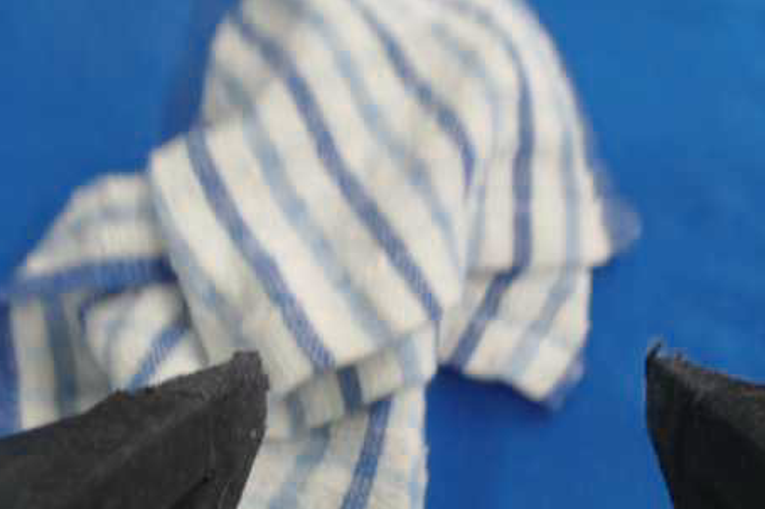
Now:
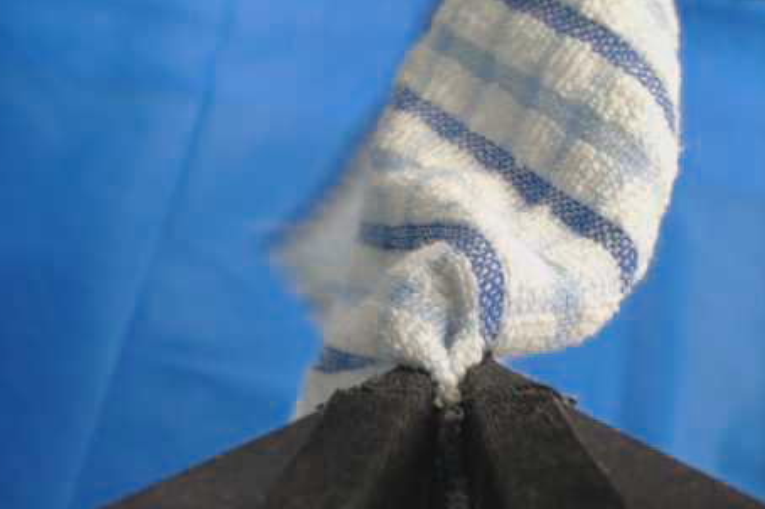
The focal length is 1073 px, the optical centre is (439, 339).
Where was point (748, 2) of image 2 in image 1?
out of view
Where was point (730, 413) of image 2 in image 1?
out of view
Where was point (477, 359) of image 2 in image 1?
moved
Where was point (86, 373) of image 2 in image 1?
out of view
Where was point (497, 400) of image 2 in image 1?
on the gripper
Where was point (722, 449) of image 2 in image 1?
out of view
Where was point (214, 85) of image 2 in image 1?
out of view
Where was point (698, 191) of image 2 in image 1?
out of view
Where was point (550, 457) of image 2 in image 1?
on the gripper
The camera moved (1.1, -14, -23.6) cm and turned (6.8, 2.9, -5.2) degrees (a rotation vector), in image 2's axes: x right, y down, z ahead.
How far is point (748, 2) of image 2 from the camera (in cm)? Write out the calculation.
In image 1: out of view, so can't triangulate
Depth by eye ≈ 75.4 cm
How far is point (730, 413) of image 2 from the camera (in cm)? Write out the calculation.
In image 1: out of view, so can't triangulate
Depth by eye ≈ 59.2 cm
